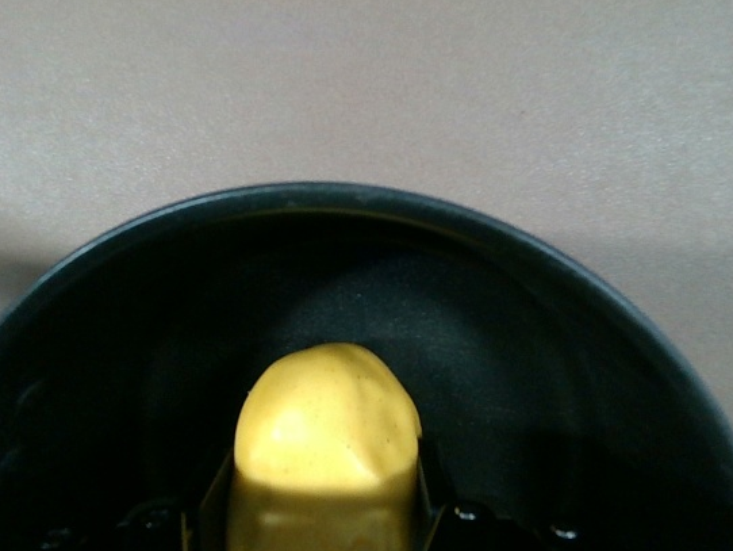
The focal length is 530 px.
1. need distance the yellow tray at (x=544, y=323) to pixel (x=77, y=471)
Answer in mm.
Can't see any yellow tray
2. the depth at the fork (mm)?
Not in this picture
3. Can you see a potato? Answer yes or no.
Yes
